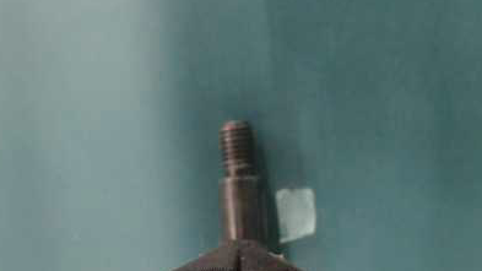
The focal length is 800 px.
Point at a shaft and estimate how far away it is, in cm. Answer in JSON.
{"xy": [242, 206], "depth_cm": 25.1}
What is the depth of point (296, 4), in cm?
25.8
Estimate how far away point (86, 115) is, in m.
0.264
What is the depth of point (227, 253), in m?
0.142
